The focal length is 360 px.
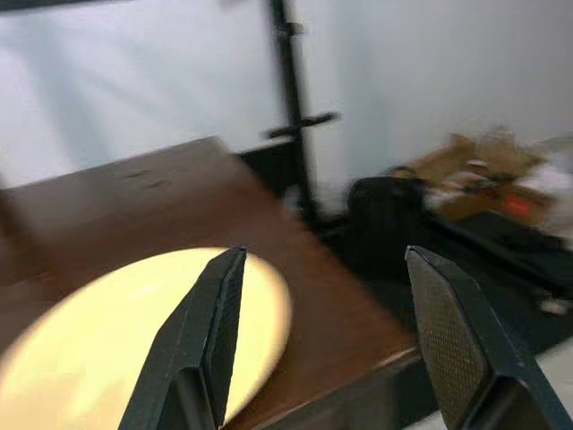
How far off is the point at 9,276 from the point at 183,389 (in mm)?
416

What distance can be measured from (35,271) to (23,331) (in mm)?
104

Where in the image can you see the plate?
[134,339]

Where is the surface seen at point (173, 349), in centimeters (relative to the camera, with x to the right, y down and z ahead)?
(-2.2, 2.7, 6.9)

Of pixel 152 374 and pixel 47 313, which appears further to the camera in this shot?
pixel 47 313

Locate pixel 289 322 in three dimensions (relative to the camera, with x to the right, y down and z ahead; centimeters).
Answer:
(0.2, 8.1, 25.7)

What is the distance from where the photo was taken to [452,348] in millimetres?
79

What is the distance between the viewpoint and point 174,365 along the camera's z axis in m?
0.07

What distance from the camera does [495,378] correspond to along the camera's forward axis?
6.5cm

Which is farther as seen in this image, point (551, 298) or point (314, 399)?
point (551, 298)

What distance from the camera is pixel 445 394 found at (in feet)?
0.27

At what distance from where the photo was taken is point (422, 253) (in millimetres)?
100

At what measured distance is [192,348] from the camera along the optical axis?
0.225 feet

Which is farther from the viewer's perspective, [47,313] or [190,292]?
[47,313]

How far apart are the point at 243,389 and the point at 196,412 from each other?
157 mm

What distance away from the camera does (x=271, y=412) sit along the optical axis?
7.79 inches

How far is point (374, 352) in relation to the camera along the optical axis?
0.22 m

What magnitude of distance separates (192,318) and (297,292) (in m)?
0.21
